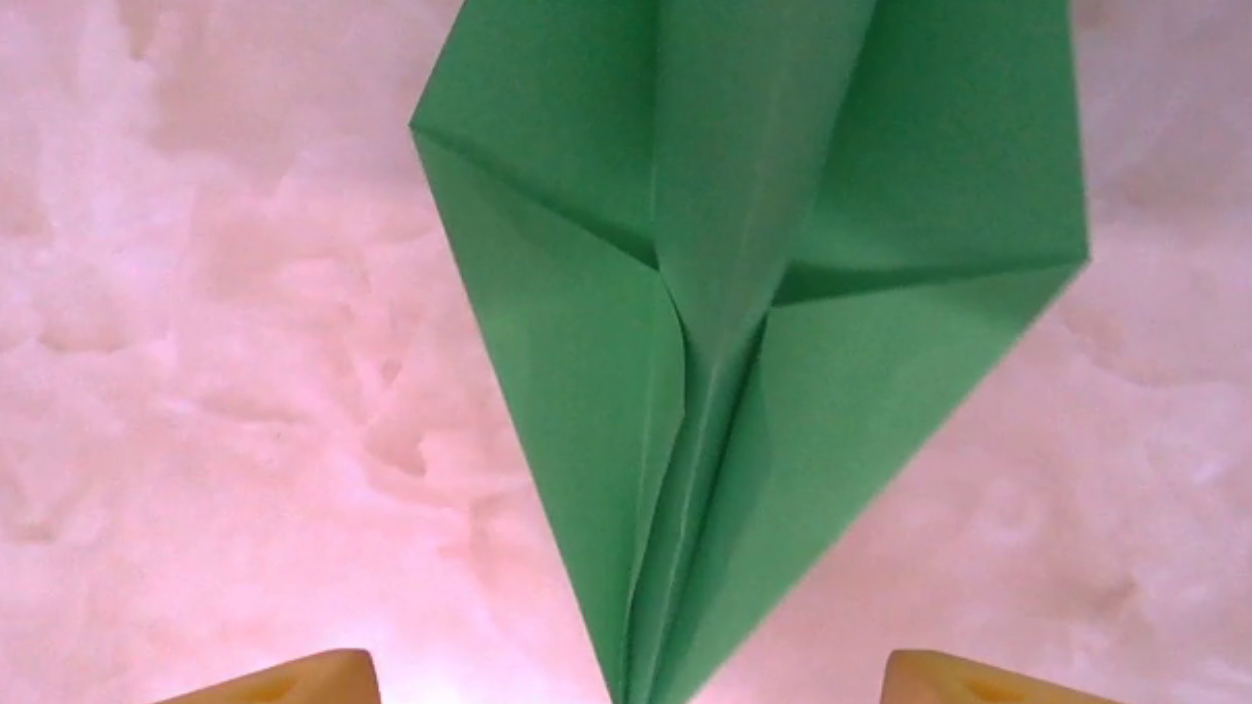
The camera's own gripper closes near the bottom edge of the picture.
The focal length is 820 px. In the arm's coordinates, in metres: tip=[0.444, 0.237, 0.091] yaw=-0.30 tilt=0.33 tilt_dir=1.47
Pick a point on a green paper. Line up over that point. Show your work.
Green paper: at (743, 127)
Where the gripper would land: (651, 524)
Gap right in the image ≈ 0.016 m
Gap up in the image ≈ 0.073 m
Image right, in the arm's axes = (cos(yaw), sin(yaw)) = (cos(-0.30), sin(-0.30)) = (0.955, -0.296)
Image up, in the arm's axes = (-sin(yaw), cos(yaw)) = (0.296, 0.955)
Move = gap right × image right + gap up × image up = 0.016 × (0.955, -0.296) + 0.073 × (0.296, 0.955) = (0.037, 0.065) m
New position = tip + move = (0.444, 0.237) + (0.037, 0.065) = (0.481, 0.302) m
Distance to move = √(0.037² + 0.065²) = 0.075 m
Lined up before the move (within 0.02 m)? 0.075 ≥ 0.02, so no
